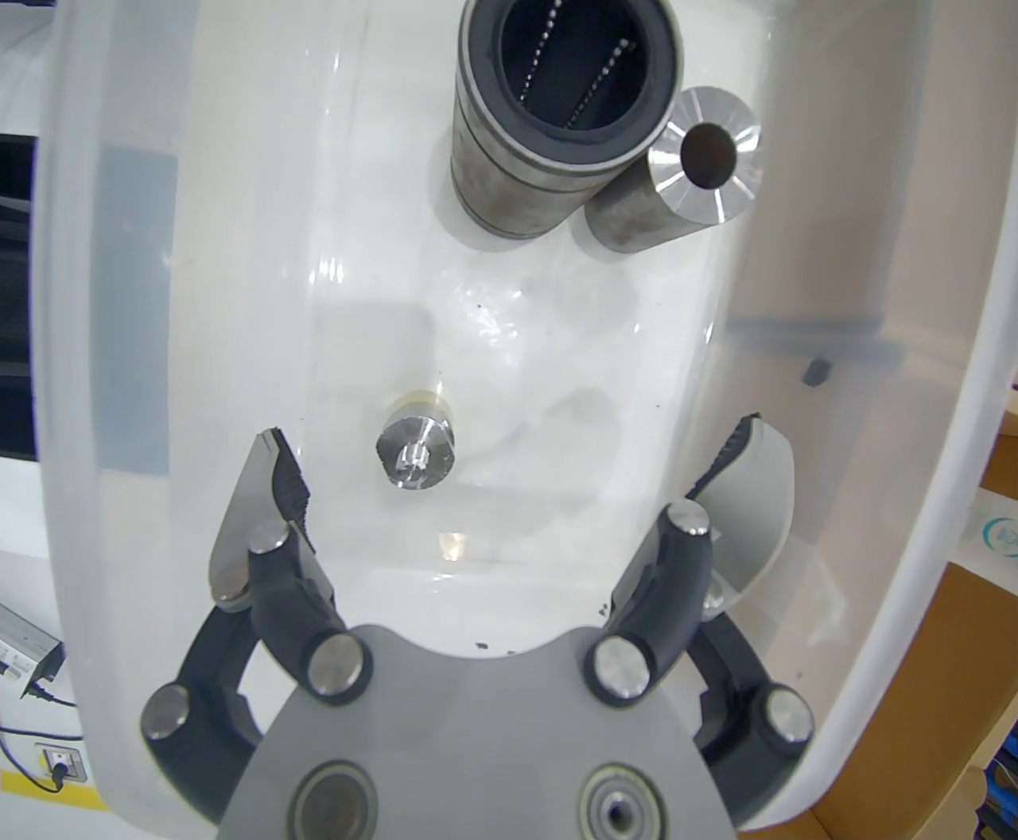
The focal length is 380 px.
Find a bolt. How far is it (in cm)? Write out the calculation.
Pixel: (414, 454)
Edges: (375, 446), (453, 435)
Size in pixels = sqrt((453 - 375)^2 + (446 - 435)^2) = 79 px
Real size ≈ 2.4 cm
Distance from the camera = focal length * real size / size in pixels = 380 * 2.4 / 79 = 11.5 cm
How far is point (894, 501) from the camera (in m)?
0.094
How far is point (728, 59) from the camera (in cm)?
14.6
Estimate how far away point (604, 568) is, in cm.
19.2
